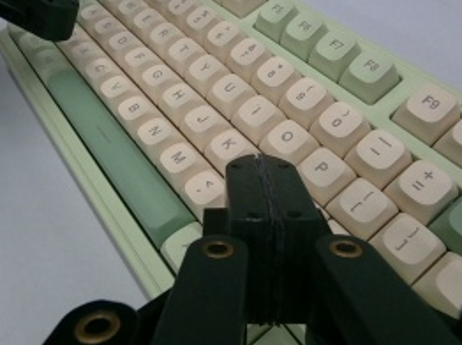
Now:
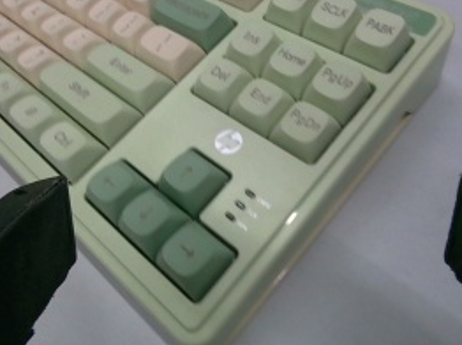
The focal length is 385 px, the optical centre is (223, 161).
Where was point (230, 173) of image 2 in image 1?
out of view
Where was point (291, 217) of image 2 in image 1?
out of view
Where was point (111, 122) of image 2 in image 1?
out of view
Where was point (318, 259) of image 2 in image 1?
out of view
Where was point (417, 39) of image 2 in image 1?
out of view
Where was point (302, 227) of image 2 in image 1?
out of view
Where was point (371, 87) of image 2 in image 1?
out of view
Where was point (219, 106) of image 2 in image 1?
out of view
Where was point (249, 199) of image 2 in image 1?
out of view
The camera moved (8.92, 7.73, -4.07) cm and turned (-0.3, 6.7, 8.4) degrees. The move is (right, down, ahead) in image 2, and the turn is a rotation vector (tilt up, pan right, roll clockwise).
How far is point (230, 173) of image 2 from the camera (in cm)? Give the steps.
In image 1: out of view, so can't triangulate
Depth ≈ 13.0 cm
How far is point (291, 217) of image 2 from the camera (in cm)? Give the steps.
In image 1: out of view, so can't triangulate
Depth ≈ 11.9 cm
